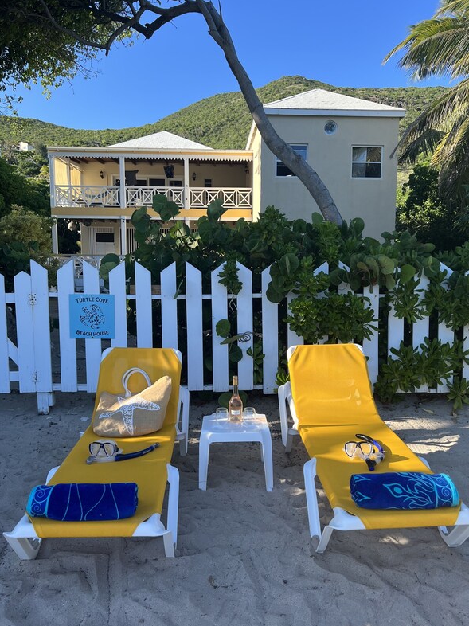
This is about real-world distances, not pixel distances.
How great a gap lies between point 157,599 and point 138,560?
319mm

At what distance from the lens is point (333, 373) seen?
3738 mm

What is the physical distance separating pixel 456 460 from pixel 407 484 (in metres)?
1.52

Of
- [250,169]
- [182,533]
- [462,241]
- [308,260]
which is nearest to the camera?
[182,533]

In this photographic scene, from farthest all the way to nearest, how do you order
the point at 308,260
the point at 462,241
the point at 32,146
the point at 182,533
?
the point at 32,146
the point at 462,241
the point at 308,260
the point at 182,533

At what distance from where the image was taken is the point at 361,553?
2.48 m

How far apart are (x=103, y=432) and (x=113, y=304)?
152 centimetres

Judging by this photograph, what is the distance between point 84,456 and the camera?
2935 mm

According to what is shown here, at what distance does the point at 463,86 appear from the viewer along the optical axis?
1226 cm

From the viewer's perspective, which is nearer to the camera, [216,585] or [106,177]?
[216,585]

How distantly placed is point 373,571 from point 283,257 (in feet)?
8.59

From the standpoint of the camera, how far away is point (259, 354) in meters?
4.56

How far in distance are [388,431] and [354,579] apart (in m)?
1.20

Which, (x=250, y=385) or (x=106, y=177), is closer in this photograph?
(x=250, y=385)

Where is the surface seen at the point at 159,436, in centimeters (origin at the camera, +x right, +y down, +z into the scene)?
(-52, 86, 325)

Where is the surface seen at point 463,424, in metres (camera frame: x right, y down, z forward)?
(2.11, 1.02, 4.26)

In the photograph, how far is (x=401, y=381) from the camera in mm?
4463

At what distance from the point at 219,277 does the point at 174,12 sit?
6225 mm

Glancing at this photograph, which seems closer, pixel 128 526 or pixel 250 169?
pixel 128 526

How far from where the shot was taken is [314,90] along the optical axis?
59.4 feet

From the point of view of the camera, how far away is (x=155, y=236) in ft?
15.8

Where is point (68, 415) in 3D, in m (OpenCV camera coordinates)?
(-1.61, 1.00, 4.53)

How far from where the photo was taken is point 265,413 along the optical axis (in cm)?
462
